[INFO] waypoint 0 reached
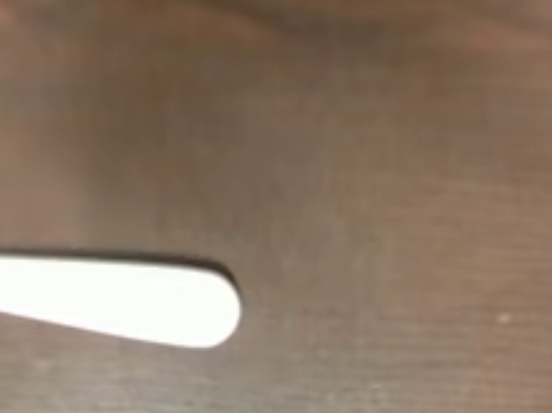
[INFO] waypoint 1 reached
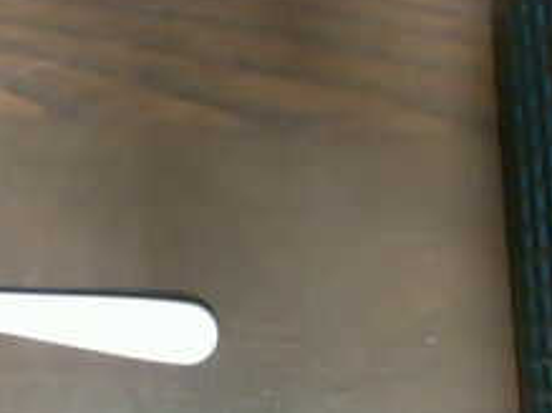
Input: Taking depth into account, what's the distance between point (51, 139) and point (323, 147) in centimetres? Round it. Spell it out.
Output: Ten centimetres.
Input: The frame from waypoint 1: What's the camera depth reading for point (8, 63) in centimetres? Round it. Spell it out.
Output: Thirty-two centimetres.
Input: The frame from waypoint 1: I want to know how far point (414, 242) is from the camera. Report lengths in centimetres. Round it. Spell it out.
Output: Thirty-two centimetres.
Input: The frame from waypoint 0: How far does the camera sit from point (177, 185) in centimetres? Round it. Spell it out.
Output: Twenty-five centimetres.
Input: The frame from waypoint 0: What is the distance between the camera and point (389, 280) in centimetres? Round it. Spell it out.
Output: Twenty-five centimetres.
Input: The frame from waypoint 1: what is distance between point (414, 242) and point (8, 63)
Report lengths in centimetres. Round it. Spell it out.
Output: Seventeen centimetres.
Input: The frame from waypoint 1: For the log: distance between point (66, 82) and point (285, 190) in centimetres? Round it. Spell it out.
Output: Nine centimetres.
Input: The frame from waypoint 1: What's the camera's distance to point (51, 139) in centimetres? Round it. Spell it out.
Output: Thirty-one centimetres.
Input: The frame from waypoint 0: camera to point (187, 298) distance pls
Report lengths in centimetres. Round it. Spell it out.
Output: Twenty-four centimetres.
